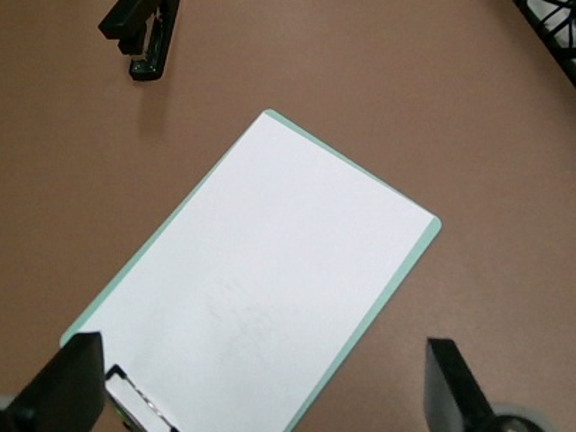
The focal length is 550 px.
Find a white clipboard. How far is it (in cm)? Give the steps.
Location: (261, 304)
Endpoints: (158, 408), (344, 157)
Size in pixels = √((344 - 158)² + (408 - 157)²) = 312 px
Real size ≈ 28.1 cm
Distance = focal length × real size / size in pixels = 550 × 28.1 / 312 = 49.5 cm
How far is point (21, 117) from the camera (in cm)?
65.2
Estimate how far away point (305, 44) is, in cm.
61.8
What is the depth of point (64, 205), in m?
0.58
